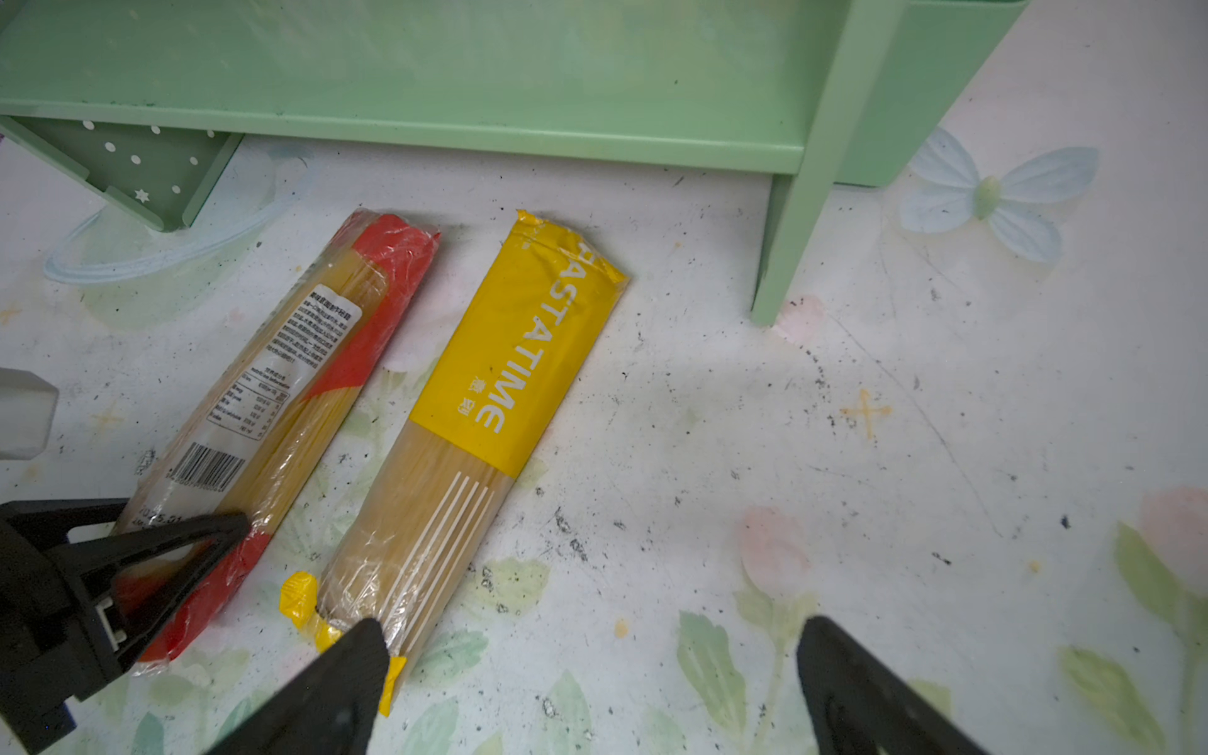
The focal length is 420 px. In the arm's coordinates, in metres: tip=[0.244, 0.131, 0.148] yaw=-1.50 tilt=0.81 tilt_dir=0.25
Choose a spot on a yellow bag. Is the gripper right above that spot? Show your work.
Yellow bag: pixel (523, 340)
Spot straight below the gripper: (636, 588)
Gap right in the image ~ -0.060 m
Gap up in the image ~ 0.128 m
Image right, in the arm's axes = (cos(yaw), sin(yaw)) = (cos(-1.50), sin(-1.50)) = (0.071, -0.997)
Image up, in the arm's axes = (-sin(yaw), cos(yaw)) = (0.997, 0.071)
Move = gap right * image right + gap up * image up = -0.060 * (0.071, -0.997) + 0.128 * (0.997, 0.071) = (0.123, 0.069) m
New position = tip + move = (0.244, 0.131) + (0.123, 0.069) = (0.367, 0.200) m
Length of the move = sqrt(0.123**2 + 0.069**2) = 0.141 m
Lined up (within 0.02 m)? 0.141 >= 0.02, so no
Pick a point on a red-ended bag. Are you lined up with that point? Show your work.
Red-ended bag: pixel (365, 307)
Spot straight below the gripper: (636, 588)
Gap right in the image ~ -0.163 m
Gap up in the image ~ 0.155 m
Image right, in the arm's axes = (cos(yaw), sin(yaw)) = (cos(-1.50), sin(-1.50)) = (0.071, -0.997)
Image up, in the arm's axes = (-sin(yaw), cos(yaw)) = (0.997, 0.071)
Move = gap right * image right + gap up * image up = -0.163 * (0.071, -0.997) + 0.155 * (0.997, 0.071) = (0.143, 0.174) m
New position = tip + move = (0.244, 0.131) + (0.143, 0.174) = (0.387, 0.305) m
Length of the move = sqrt(0.143**2 + 0.174**2) = 0.225 m
Lined up (within 0.02 m)? 0.225 >= 0.02, so no
